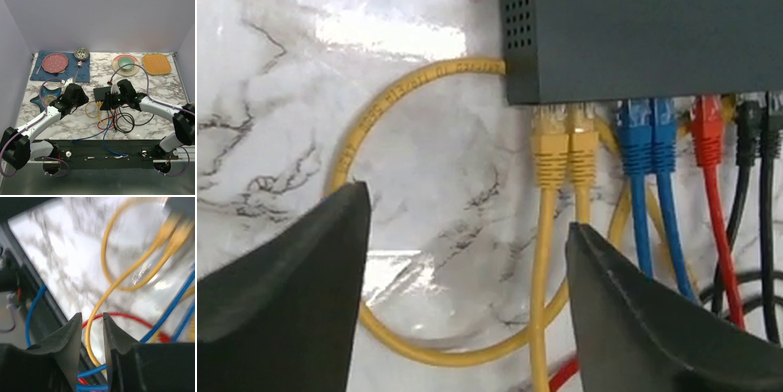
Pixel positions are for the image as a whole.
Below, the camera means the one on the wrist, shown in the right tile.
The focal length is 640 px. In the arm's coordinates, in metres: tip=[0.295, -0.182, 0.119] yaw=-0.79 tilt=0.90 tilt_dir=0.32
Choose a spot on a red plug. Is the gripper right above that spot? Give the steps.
Red plug: at (707, 129)
Where the gripper would land: (345, 187)
Error right in the picture ≈ 0.163 m
Error up in the picture ≈ 0.018 m
Picture right, in the arm's axes = (cos(yaw), sin(yaw)) = (cos(-0.79), sin(-0.79)) = (0.704, -0.710)
Picture up, in the arm's axes = (-sin(yaw), cos(yaw)) = (0.710, 0.704)
Move = error right · picture right + error up · picture up = 0.163 · (0.704, -0.710) + 0.018 · (0.710, 0.704) = (0.128, -0.103) m
New position = tip + move = (0.295, -0.182) + (0.128, -0.103) = (0.423, -0.285) m
Distance to move = √(0.128² + (-0.103)²) = 0.164 m
Lined up (within 0.02 m)? 0.164 ≥ 0.02, so no
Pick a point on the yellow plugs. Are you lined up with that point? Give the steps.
Yellow plugs: at (562, 153)
Where the gripper would land: (345, 187)
Error right in the picture ≈ 0.081 m
Error up in the picture ≈ 0.010 m
Picture right, in the arm's axes = (cos(yaw), sin(yaw)) = (cos(-0.79), sin(-0.79)) = (0.704, -0.710)
Picture up, in the arm's axes = (-sin(yaw), cos(yaw)) = (0.710, 0.704)
Move = error right · picture right + error up · picture up = 0.081 · (0.704, -0.710) + 0.010 · (0.710, 0.704) = (0.064, -0.050) m
New position = tip + move = (0.295, -0.182) + (0.064, -0.050) = (0.359, -0.232) m
Distance to move = √(0.064² + (-0.050)²) = 0.081 m
Lined up (within 0.02 m)? 0.081 ≥ 0.02, so no
